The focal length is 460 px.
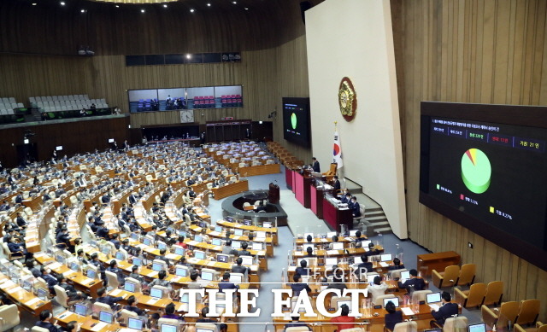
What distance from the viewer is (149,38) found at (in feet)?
124

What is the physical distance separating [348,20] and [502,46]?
345 inches

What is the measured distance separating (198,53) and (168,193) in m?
20.9

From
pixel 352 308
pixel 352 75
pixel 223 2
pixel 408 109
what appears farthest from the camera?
pixel 223 2

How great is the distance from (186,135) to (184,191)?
63.8 ft

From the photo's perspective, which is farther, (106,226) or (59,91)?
(59,91)

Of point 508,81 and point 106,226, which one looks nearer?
point 508,81

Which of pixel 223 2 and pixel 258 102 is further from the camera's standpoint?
pixel 258 102

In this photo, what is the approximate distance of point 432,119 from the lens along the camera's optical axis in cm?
1331

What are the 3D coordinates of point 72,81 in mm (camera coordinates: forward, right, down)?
(36438, -15968, -6713)

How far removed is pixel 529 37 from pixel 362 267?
21.5ft

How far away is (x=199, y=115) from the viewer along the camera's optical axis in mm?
39500

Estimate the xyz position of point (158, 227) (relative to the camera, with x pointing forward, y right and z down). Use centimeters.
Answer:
(1623, -406, 218)

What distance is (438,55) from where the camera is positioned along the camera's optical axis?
527 inches

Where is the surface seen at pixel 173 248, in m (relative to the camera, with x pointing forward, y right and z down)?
(13.88, -3.03, 2.50)

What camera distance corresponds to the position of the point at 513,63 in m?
10.4

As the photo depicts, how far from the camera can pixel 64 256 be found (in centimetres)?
1304

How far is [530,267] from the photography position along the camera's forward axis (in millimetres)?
10258

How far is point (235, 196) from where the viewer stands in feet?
69.7

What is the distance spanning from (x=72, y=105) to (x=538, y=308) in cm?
3319

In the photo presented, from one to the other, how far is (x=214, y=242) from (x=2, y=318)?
6.14 meters

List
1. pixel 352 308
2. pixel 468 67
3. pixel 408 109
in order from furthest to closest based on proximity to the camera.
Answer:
1. pixel 408 109
2. pixel 468 67
3. pixel 352 308

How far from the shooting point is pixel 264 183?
84.9ft
